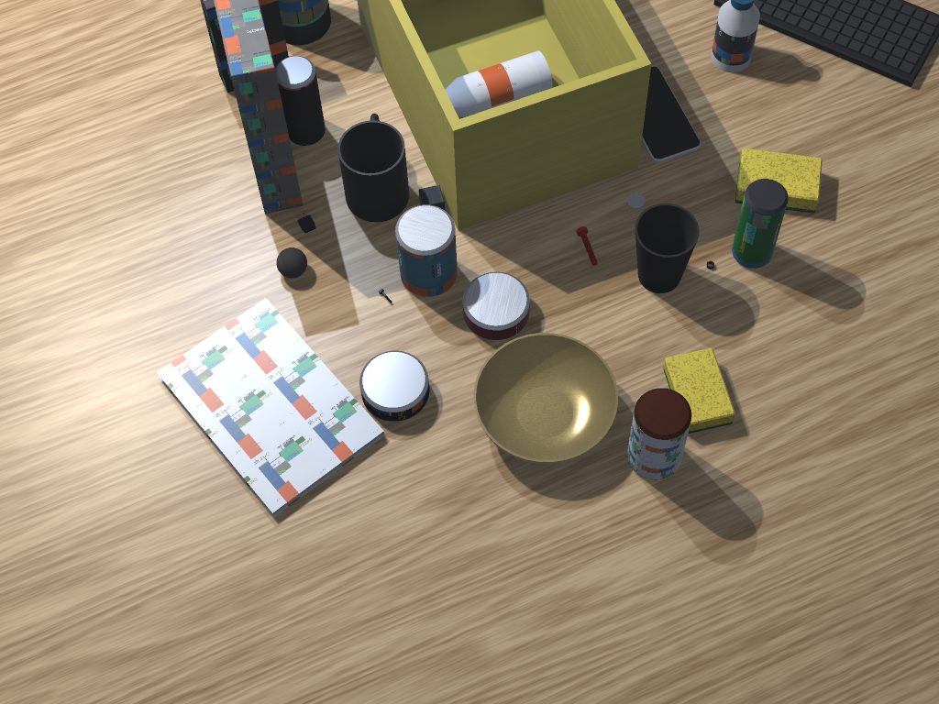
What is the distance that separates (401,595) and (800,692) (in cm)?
46.8

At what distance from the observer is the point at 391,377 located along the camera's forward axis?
1.916 m

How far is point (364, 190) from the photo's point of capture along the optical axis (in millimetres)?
2001

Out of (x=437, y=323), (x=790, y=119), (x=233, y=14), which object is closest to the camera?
(x=233, y=14)

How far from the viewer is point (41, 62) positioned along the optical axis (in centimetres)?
220.3

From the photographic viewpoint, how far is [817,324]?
6.490 feet

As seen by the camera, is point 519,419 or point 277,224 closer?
point 519,419

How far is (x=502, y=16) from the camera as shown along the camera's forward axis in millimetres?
2222

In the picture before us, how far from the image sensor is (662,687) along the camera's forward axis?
176.2 cm

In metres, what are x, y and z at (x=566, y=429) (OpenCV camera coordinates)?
(0.118, 0.095, 1.912)

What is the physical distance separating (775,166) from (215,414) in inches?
31.29

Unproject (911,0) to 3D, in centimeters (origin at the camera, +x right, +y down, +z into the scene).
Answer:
(62.9, -50.1, 222.4)

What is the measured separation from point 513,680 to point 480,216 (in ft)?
2.027

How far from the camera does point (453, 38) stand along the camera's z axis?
2205 mm

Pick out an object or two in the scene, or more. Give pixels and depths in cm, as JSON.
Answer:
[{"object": "bottle", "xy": [500, 84], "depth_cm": 209.8}]

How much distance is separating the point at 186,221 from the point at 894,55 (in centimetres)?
99.6

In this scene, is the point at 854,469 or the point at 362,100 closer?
the point at 854,469

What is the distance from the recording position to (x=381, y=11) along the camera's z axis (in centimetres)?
204.0
